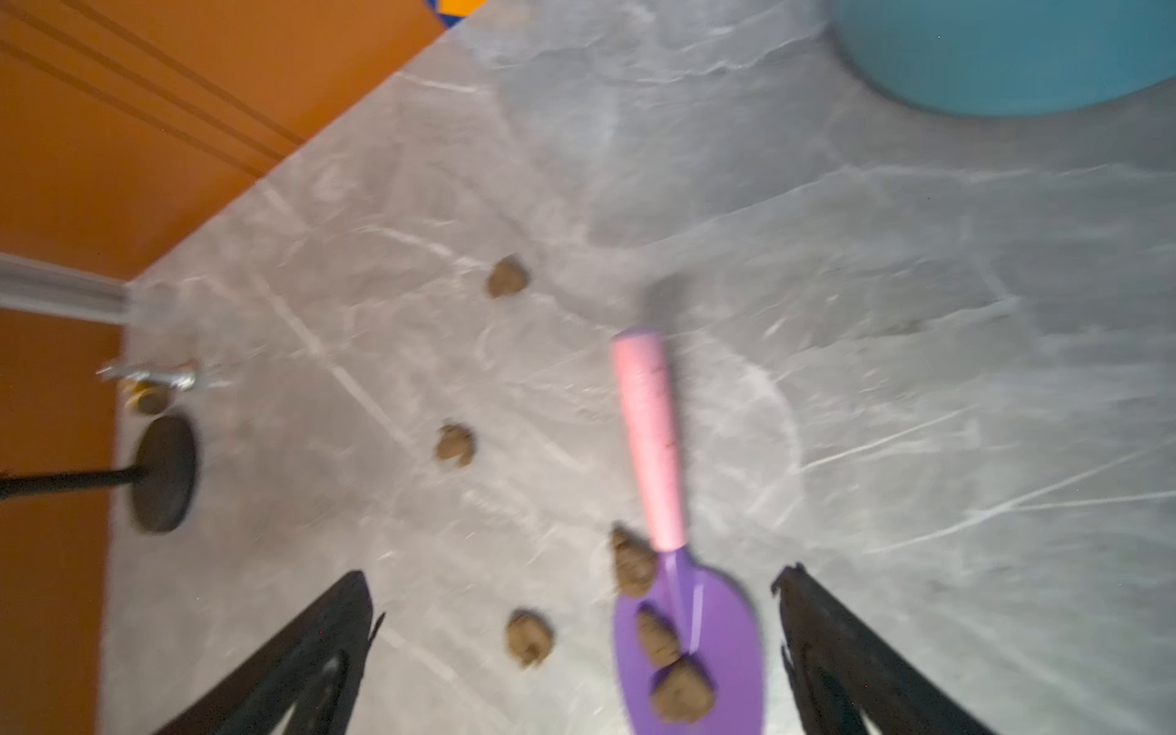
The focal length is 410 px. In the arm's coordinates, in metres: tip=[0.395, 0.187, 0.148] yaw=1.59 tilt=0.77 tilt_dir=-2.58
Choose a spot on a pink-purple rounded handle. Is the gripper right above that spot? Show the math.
Pink-purple rounded handle: pixel (639, 350)
Where the gripper would land: (693, 507)
Gap right in the image: about -0.016 m
Gap up in the image: about 0.071 m
Image right, in the arm's axes = (cos(yaw), sin(yaw)) = (cos(1.59), sin(1.59)) = (-0.019, 1.000)
Image up, in the arm's axes = (-sin(yaw), cos(yaw)) = (-1.000, -0.019)
Move = gap right * image right + gap up * image up = -0.016 * (-0.019, 1.000) + 0.071 * (-1.000, -0.019) = (-0.071, -0.017) m
New position = tip + move = (0.395, 0.187) + (-0.071, -0.017) = (0.324, 0.170) m
Length of the move = sqrt((-0.071)^2 + (-0.017)^2) = 0.073 m
Lined up (within 0.02 m)? 0.073 >= 0.02, so no
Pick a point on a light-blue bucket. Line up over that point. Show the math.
Light-blue bucket: pixel (965, 57)
Where the gripper would land: (693, 507)
Gap right in the image: about 0.122 m
Gap up in the image: about 0.177 m
Image right, in the arm's axes = (cos(yaw), sin(yaw)) = (cos(1.59), sin(1.59)) = (-0.019, 1.000)
Image up, in the arm's axes = (-sin(yaw), cos(yaw)) = (-1.000, -0.019)
Move = gap right * image right + gap up * image up = 0.122 * (-0.019, 1.000) + 0.177 * (-1.000, -0.019) = (-0.179, 0.119) m
New position = tip + move = (0.395, 0.187) + (-0.179, 0.119) = (0.216, 0.306) m
Length of the move = sqrt((-0.179)^2 + 0.119^2) = 0.215 m
Lined up already (within 0.02 m)? 0.215 >= 0.02, so no
